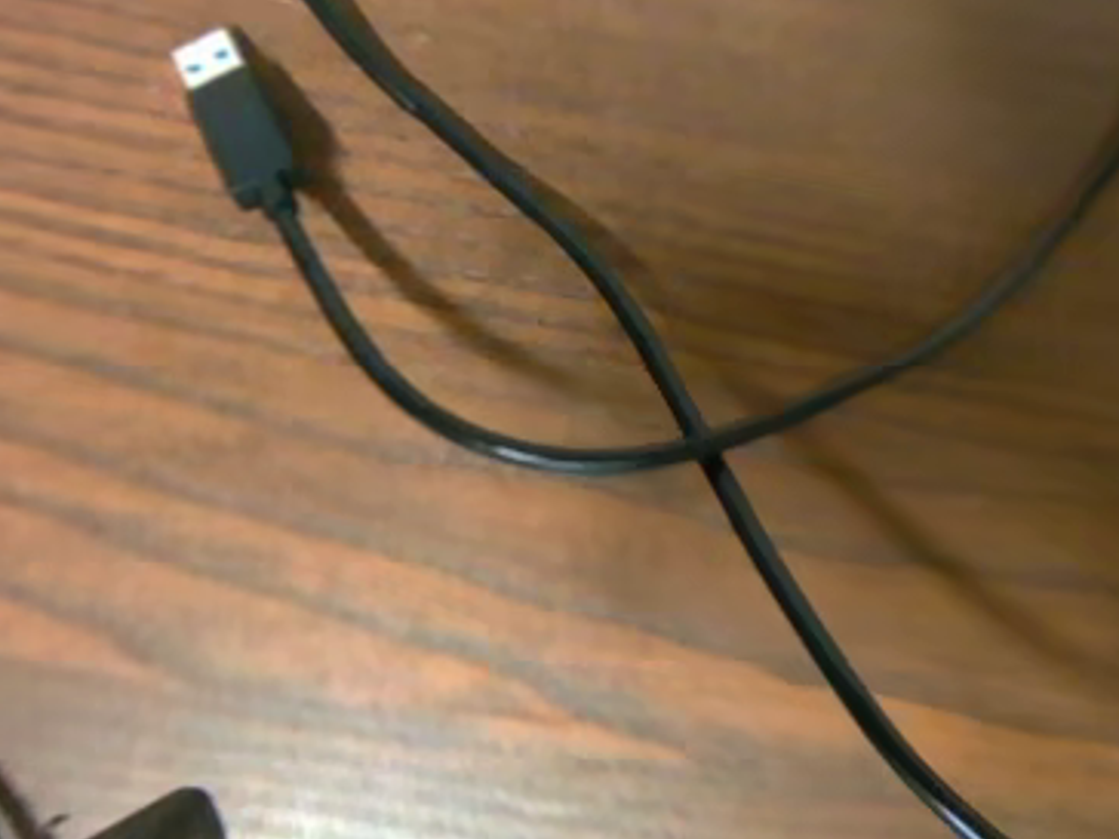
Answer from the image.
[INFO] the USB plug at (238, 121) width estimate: 0.015 m
